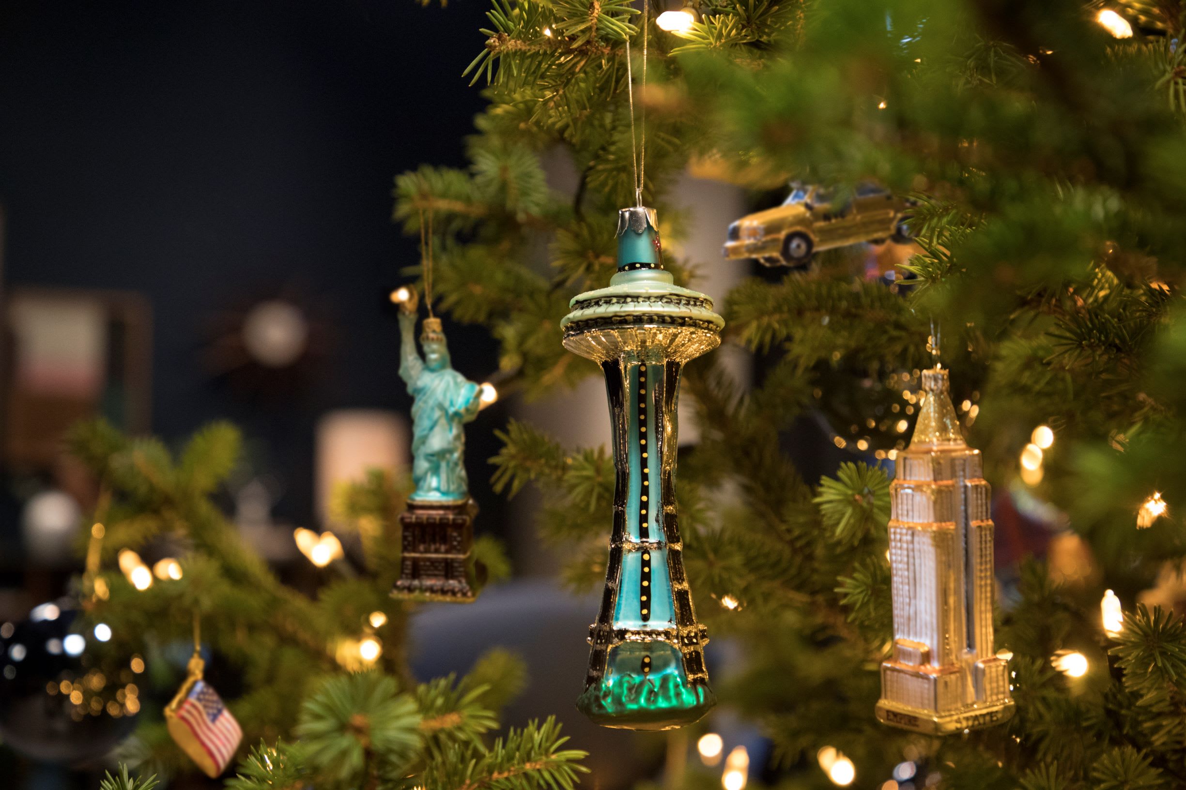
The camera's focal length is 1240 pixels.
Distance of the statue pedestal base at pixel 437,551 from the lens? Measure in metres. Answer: 0.42 metres.
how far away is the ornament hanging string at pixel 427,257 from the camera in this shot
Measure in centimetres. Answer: 45 centimetres.
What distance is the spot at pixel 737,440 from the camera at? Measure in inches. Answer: 18 inches.
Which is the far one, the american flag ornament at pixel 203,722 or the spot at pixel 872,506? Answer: The american flag ornament at pixel 203,722.
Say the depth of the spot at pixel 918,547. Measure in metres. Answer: 0.34 metres.
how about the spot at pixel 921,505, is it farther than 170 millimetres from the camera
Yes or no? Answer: Yes.
